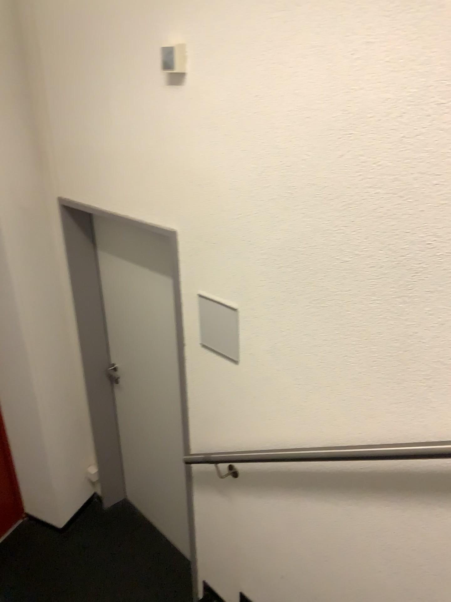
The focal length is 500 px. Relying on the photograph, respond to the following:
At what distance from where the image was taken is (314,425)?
158 cm

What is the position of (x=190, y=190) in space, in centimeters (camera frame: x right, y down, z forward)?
(-12, -35, 171)

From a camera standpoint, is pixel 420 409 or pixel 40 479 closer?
pixel 420 409

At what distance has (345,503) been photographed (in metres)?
1.58

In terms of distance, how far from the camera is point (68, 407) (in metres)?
2.99

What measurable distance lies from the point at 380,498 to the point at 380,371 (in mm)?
414

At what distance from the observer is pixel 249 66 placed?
1376 mm

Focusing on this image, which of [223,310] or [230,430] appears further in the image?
[230,430]

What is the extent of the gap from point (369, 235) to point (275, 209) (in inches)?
12.2

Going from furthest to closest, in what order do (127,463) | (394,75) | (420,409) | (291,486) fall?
(127,463), (291,486), (420,409), (394,75)

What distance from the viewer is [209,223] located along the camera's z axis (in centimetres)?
168

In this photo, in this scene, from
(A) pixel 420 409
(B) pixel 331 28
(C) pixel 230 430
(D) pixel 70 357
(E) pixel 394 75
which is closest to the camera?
(E) pixel 394 75

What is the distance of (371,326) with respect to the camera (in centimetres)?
132

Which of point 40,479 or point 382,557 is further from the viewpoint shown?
point 40,479

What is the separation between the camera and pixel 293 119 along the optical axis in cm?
132

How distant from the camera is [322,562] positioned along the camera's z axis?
1729mm

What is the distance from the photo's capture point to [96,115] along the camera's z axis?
1995 millimetres

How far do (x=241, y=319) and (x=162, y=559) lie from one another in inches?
74.6

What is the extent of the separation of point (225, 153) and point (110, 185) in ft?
2.33

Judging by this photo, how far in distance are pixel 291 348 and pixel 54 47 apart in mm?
1606

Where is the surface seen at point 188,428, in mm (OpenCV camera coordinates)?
(-158, 575, 2154)

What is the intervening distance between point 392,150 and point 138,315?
5.30ft

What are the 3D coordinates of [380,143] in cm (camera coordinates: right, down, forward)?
(36, -35, 116)
